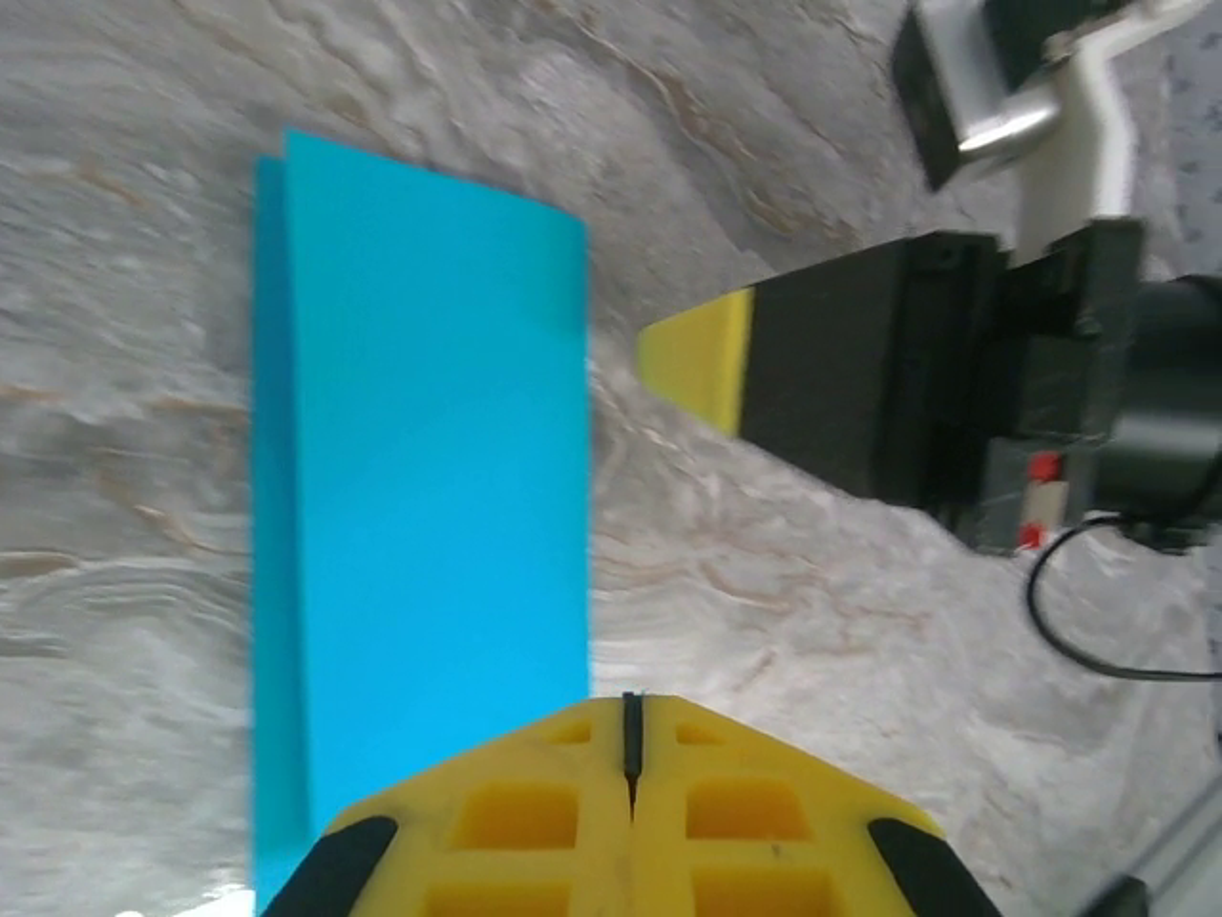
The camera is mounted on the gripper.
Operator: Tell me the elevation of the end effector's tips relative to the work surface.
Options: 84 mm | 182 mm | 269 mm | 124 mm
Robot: 124 mm
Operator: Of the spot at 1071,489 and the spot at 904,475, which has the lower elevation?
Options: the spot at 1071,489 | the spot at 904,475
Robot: the spot at 904,475
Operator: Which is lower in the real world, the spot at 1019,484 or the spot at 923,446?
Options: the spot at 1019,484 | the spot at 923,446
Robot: the spot at 923,446
